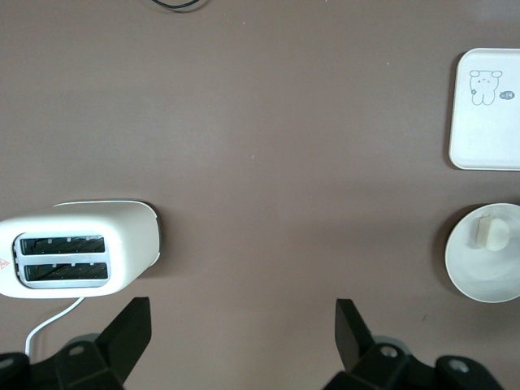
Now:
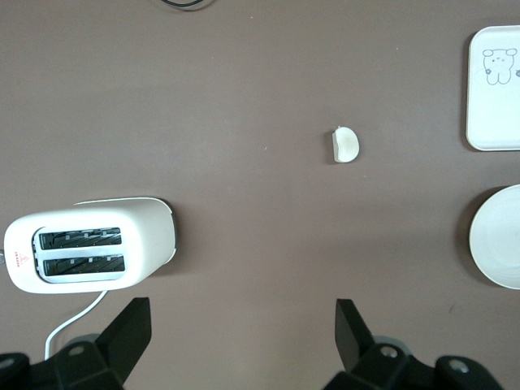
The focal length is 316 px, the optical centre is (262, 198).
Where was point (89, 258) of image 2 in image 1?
[72, 264]
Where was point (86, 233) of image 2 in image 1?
[69, 238]
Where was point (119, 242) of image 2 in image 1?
[103, 250]
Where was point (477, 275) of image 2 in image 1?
[449, 287]
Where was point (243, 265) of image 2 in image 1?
[226, 270]
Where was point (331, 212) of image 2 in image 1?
[315, 222]
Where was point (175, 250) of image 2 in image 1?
[159, 254]
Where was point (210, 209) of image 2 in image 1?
[196, 214]
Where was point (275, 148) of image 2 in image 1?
[263, 157]
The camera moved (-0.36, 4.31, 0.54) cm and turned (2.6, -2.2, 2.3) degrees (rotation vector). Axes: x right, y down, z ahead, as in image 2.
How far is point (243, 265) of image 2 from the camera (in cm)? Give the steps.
In image 1: (226, 270)
Lens distortion: small
Without the rotation = (226, 270) rotated by (-2.6, 2.2, -2.3) degrees = (241, 286)
Disparity in y = 286 − 265 = 21 px
Pixels from centre = 286 − 198 = 88 px
Depth = (focal length × move down − pixels from centre × move ahead) ÷ disparity = (316 × 4.31 − 88 × 0.54) ÷ 21 = (1361.96 − 47.52) ÷ 21 = 1314.44 ÷ 21 = 62.6 cm
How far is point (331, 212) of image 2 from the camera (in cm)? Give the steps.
In image 1: (315, 222)
Lens distortion: small
Without the rotation = (315, 222) rotated by (-2.6, 2.2, -2.3) degrees = (329, 234)
Disparity in y = 234 − 212 = 22 px
Pixels from centre = 234 − 198 = 36 px
Depth = (focal length × move down − pixels from centre × move ahead) ÷ disparity = (316 × 4.31 − 36 × 0.54) ÷ 22 = (1361.96 − 19.44) ÷ 22 = 1342.52 ÷ 22 = 61.0 cm
